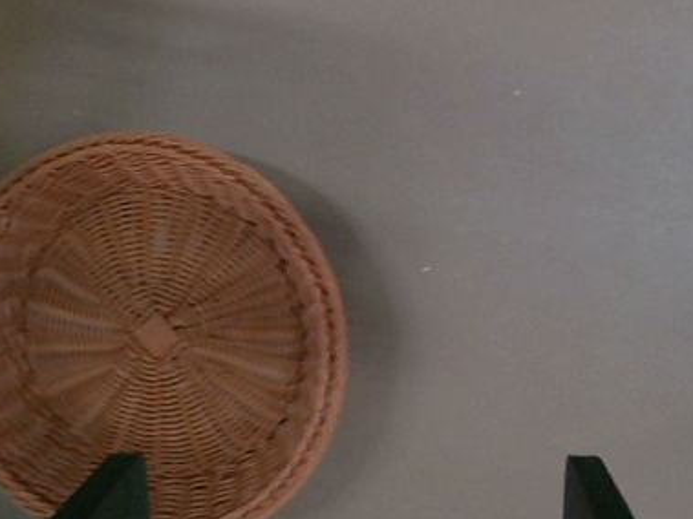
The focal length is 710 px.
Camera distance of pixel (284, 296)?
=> Approx. 51.6 cm
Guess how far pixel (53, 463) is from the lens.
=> Approx. 54.8 cm
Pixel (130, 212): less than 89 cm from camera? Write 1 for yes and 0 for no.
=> 1
